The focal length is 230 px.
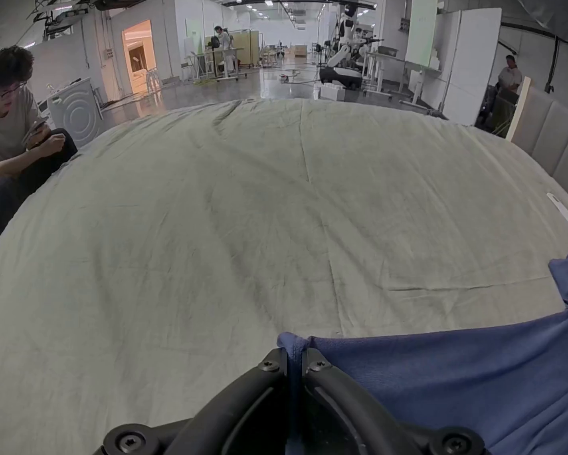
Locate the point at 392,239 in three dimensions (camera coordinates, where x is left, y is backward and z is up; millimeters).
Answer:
(-134, -261, -12)

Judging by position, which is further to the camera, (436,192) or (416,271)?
(436,192)

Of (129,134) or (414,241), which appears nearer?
(414,241)

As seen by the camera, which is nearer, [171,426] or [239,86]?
[171,426]

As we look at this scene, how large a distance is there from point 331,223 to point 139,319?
0.804 ft

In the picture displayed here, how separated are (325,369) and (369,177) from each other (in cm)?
34.3

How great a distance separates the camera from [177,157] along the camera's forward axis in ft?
1.425

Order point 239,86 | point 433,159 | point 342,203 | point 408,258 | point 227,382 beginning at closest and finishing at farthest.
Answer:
point 227,382, point 408,258, point 342,203, point 433,159, point 239,86

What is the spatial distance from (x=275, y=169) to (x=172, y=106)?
3844 millimetres

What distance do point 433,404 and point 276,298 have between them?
0.547 ft

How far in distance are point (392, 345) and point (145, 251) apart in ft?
0.917

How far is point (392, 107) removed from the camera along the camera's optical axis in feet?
8.891

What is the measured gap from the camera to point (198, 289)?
0.213 metres

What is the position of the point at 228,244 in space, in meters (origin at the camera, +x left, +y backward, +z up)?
(0.064, -0.256, -0.019)

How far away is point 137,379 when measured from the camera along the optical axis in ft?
0.471

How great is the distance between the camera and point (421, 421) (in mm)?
102

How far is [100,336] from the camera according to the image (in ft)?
0.551

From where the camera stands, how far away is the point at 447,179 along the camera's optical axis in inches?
15.01

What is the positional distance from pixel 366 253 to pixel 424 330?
4.18 inches

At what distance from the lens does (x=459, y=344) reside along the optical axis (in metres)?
0.127

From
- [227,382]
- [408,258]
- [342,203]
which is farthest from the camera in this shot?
[342,203]

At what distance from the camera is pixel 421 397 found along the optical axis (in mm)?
112

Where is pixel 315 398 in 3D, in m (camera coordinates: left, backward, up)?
(-0.011, -0.069, -0.064)
